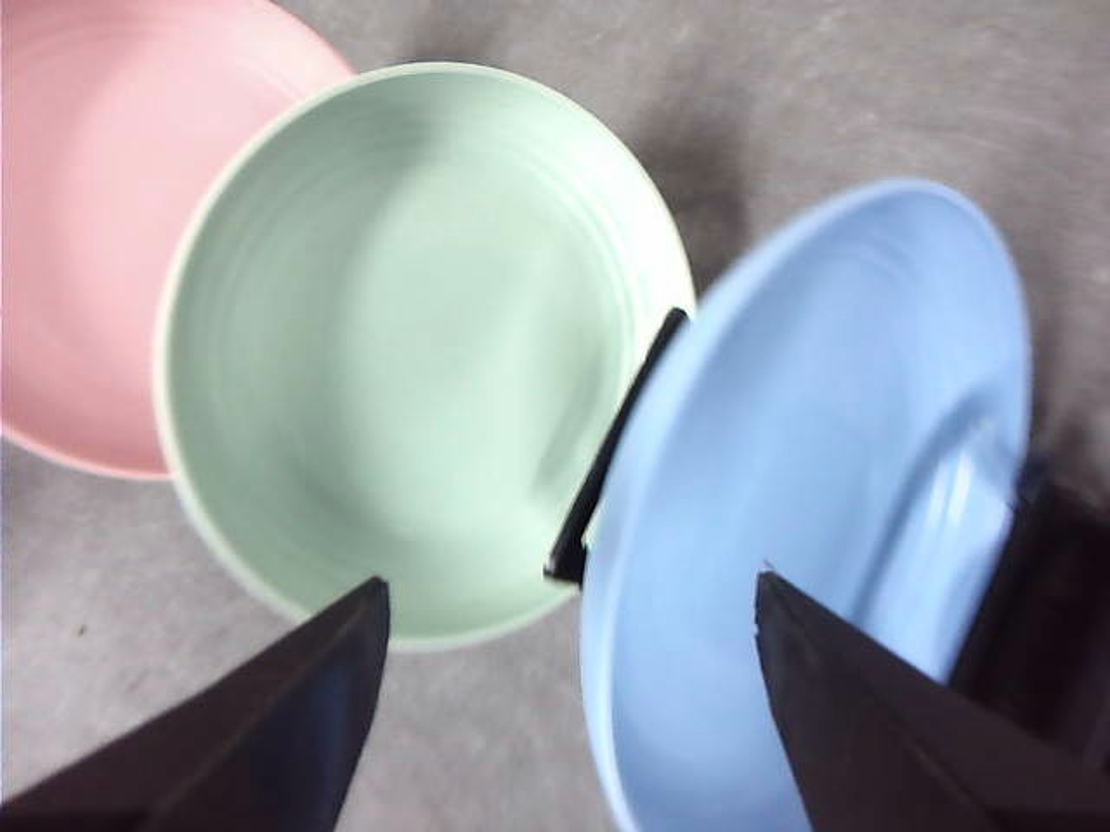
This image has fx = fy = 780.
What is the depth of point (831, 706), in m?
0.092
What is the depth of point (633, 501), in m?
0.170
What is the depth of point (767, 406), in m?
0.225
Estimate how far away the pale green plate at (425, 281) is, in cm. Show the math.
Actual span ≈ 18.9 cm
Edge pixels: (290, 612), (522, 78)
Span in pixels = √((522 − 290)² + (612 − 78)²) = 582 px
Depth = focal length × actual span ÷ span in pixels = 780 × 18.9 ÷ 582 = 25.3 cm
